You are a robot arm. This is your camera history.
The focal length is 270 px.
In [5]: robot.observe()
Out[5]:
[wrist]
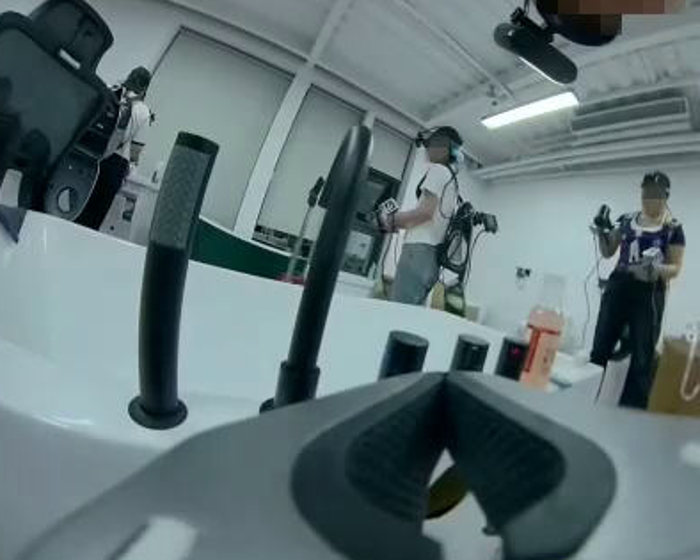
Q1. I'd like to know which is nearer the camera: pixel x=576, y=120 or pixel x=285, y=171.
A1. pixel x=576, y=120

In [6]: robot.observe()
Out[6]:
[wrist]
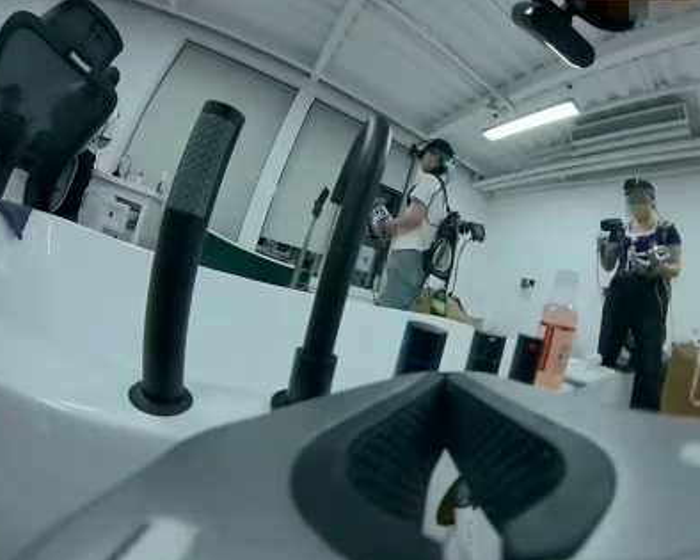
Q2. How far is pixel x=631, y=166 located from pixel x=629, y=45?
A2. 1.62 m

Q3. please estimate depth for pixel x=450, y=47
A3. 1.63 m

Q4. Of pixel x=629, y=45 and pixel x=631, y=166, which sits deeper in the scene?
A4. pixel x=631, y=166

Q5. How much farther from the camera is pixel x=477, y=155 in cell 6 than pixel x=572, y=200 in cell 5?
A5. 0.99 m

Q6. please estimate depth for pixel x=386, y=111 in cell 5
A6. 3.12 m

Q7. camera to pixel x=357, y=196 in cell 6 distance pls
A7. 0.21 m

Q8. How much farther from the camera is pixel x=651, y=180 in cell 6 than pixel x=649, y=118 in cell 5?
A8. 0.43 m

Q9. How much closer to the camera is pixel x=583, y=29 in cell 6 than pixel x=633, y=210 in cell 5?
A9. 0.80 m

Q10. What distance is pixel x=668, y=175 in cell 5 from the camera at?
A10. 1.33 m

